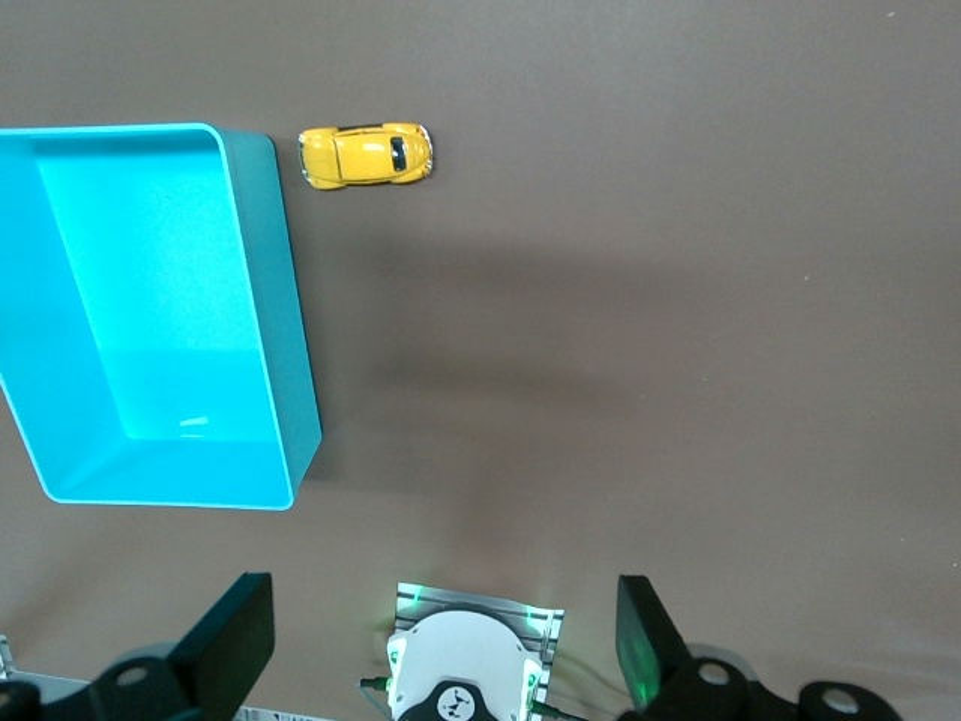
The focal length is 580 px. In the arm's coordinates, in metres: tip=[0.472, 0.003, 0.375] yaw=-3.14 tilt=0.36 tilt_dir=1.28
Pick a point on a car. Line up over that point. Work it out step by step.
Car: pixel (392, 150)
Where the gripper would land: (518, 254)
Gap right in the image: about -0.099 m
Gap up in the image: about 0.088 m
Image right, in the arm's axes = (cos(yaw), sin(yaw)) = (cos(-3.14), sin(-3.14)) = (-1.000, -0.002)
Image up, in the arm's axes = (-sin(yaw), cos(yaw)) = (0.002, -1.000)
Move = gap right * image right + gap up * image up = -0.099 * (-1.000, -0.002) + 0.088 * (0.002, -1.000) = (0.099, -0.088) m
Goal = tip + move = (0.472, 0.003) + (0.099, -0.088) = (0.571, -0.085) m
Distance to move = sqrt(0.099^2 + (-0.088)^2) = 0.132 m
Lined up before the move (within 0.02 m)? 0.132 >= 0.02, so no
